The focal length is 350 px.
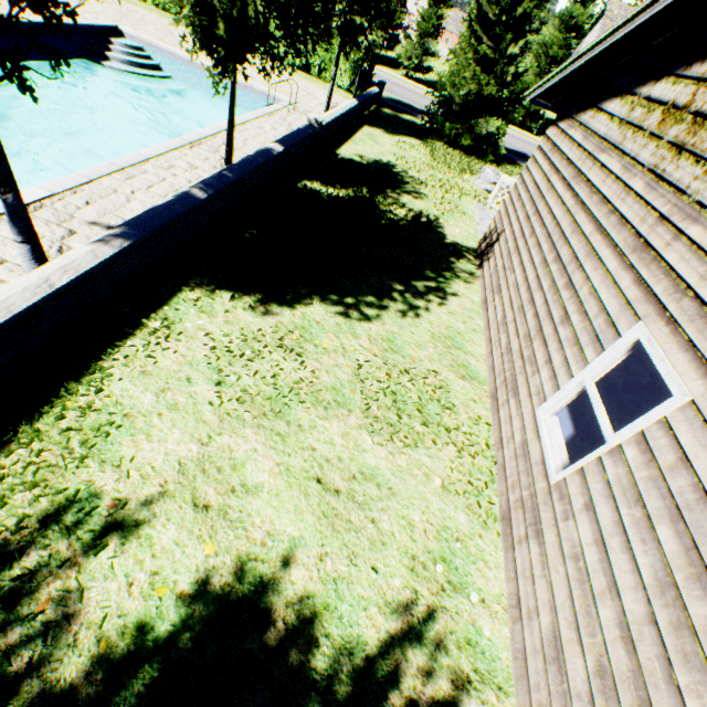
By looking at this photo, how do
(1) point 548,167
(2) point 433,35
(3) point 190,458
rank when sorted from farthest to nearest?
(2) point 433,35 > (1) point 548,167 > (3) point 190,458

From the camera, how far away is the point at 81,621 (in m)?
2.72

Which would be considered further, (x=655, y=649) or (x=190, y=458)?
(x=190, y=458)

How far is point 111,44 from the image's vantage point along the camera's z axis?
46.7ft

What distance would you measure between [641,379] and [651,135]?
562 centimetres

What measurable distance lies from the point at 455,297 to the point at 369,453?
15.6ft

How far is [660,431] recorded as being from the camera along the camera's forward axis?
2.89m

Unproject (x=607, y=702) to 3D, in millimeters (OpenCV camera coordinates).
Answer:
(1797, 2471, 2506)

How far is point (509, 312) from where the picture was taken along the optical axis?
6480mm

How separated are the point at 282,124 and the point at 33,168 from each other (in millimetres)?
7546

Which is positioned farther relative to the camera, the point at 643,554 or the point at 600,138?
the point at 600,138

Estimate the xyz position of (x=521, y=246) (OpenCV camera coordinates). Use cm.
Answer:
(338, -214, 710)

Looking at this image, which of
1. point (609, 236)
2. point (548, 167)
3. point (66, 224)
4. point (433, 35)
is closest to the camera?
point (609, 236)

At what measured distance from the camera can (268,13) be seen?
7.14m

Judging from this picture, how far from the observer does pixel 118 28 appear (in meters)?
14.6

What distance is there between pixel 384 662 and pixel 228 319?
4489 millimetres

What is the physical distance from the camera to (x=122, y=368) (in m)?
4.26

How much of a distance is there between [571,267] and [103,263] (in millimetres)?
6237

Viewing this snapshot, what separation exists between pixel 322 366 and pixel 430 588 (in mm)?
3048

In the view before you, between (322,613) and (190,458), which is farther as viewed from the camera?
(190,458)

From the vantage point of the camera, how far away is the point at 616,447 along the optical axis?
127 inches

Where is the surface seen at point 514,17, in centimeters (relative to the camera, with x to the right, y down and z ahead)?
(661, -1384, 1455)

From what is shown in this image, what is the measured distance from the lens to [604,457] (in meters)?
3.30
